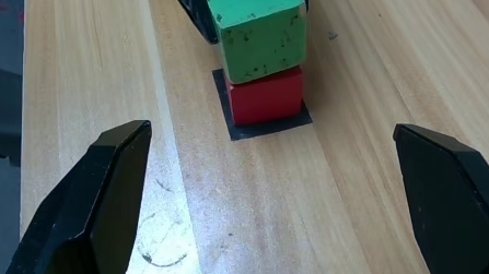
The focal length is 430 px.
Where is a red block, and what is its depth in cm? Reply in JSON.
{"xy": [270, 97], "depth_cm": 24.1}
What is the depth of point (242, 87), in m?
0.229
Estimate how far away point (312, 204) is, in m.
0.230
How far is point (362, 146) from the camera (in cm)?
24.6
